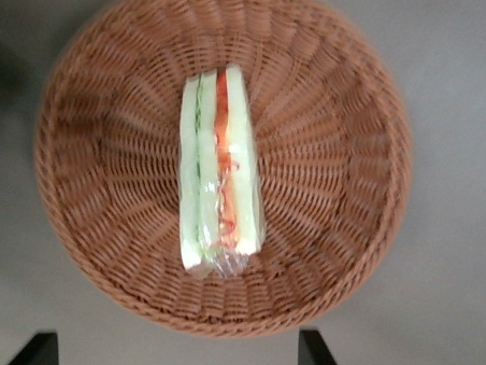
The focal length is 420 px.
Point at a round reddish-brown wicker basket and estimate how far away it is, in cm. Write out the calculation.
Position in the image: (342, 124)
Opposite edges: (41, 109), (406, 200)
Span in pixels = √((406 − 41)² + (200 − 109)²) = 376 px
Physical span ≈ 28.8 cm
Distance from the camera = focal length × physical span ÷ span in pixels = 420 × 28.8 ÷ 376 = 32.2 cm
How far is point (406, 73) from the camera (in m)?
0.344
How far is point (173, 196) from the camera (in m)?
0.368
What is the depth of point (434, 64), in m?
0.341
